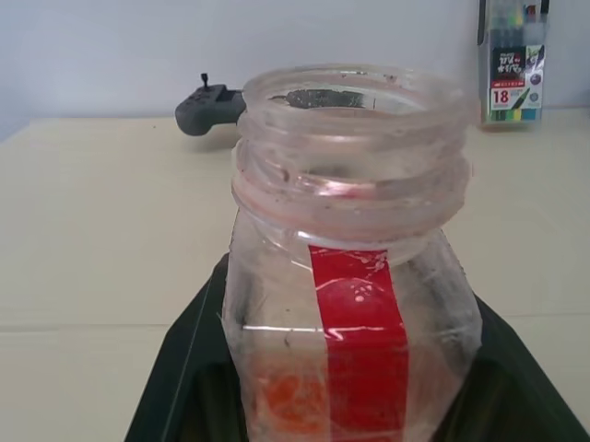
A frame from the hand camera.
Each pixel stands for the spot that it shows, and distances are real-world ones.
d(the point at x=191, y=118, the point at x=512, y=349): 0.39 m
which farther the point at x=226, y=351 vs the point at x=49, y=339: the point at x=49, y=339
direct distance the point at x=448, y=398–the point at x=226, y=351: 0.04 m
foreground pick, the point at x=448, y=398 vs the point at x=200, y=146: the point at x=448, y=398
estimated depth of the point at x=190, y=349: 0.06 m
